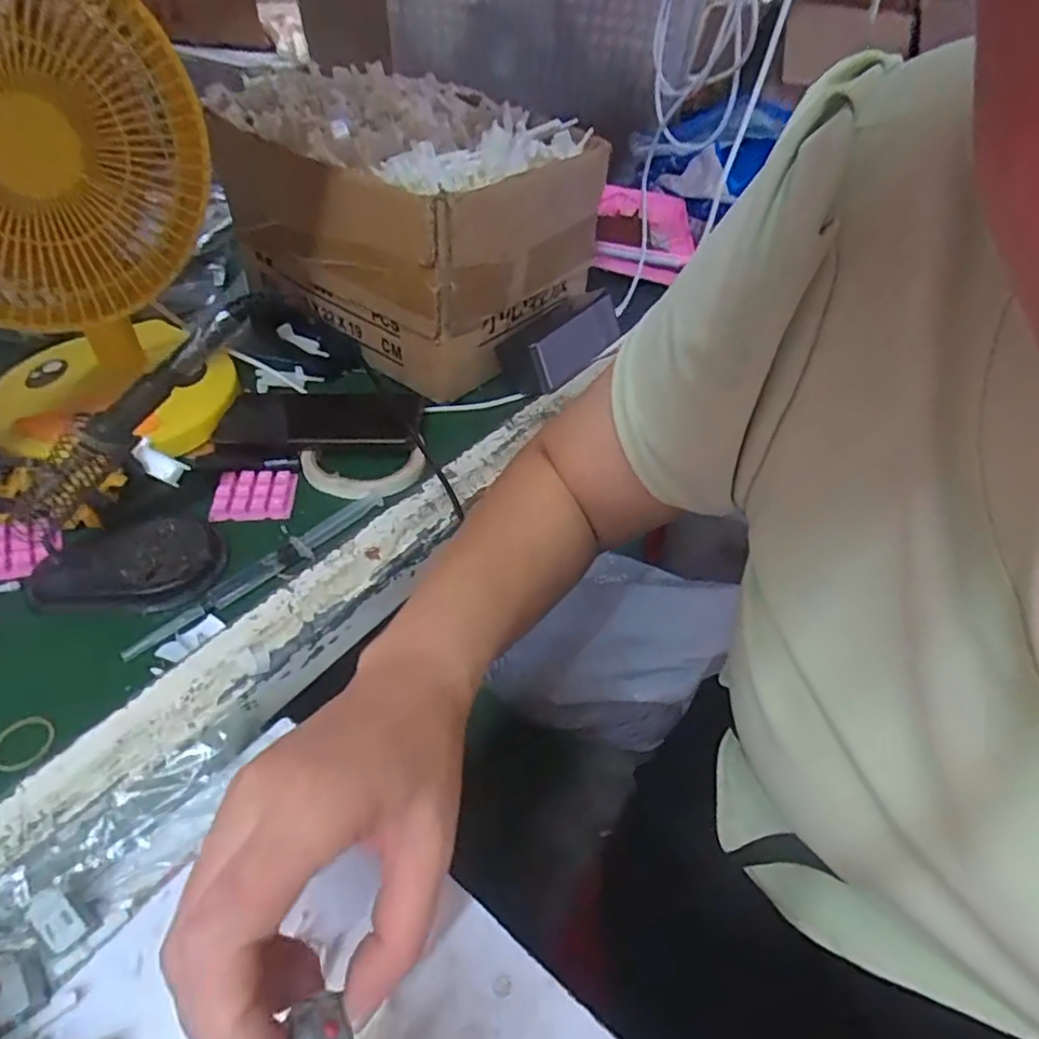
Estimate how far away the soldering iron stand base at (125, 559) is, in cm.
42.1
